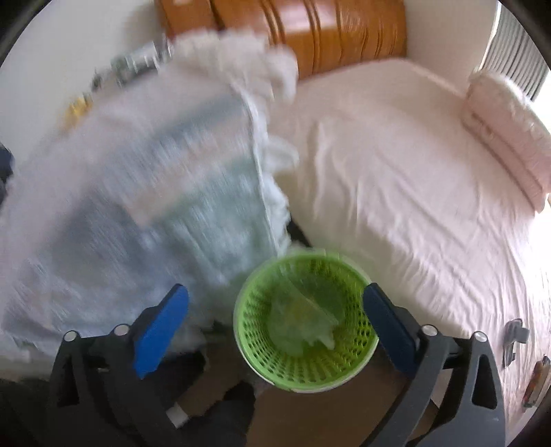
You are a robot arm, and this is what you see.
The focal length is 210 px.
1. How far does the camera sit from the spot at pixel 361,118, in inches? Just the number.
22.9
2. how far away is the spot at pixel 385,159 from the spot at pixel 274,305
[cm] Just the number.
49.3
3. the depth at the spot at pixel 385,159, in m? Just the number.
0.508
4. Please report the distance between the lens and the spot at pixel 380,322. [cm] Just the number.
8.6
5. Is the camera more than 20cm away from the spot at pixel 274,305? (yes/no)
yes
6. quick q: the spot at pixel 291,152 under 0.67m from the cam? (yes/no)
yes
